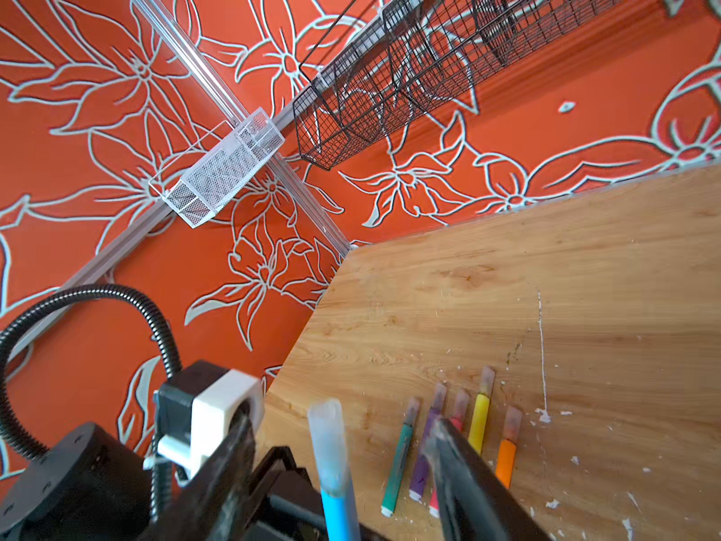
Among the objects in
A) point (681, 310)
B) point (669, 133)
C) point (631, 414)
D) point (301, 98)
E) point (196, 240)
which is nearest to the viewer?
point (631, 414)

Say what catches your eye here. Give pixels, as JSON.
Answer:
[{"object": "clear pen cap", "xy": [329, 445]}]

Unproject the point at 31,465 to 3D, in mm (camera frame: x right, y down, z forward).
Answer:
(-224, 124, 195)

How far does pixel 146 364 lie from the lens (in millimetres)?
583

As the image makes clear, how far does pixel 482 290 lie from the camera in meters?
0.521

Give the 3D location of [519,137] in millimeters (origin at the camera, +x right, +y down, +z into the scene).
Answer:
(274, -218, 539)

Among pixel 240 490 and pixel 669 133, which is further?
pixel 669 133

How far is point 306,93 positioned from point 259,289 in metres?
0.443

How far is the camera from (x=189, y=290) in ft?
2.132

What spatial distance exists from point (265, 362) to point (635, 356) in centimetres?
69.2

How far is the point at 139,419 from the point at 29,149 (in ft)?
1.631

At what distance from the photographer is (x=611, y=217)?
1.525 feet

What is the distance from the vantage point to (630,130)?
0.468 metres

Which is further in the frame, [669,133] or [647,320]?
[669,133]

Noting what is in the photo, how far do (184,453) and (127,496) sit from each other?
0.083 meters

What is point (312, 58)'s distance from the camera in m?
0.580

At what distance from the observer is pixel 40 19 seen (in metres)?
0.513

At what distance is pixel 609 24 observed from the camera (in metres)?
0.400
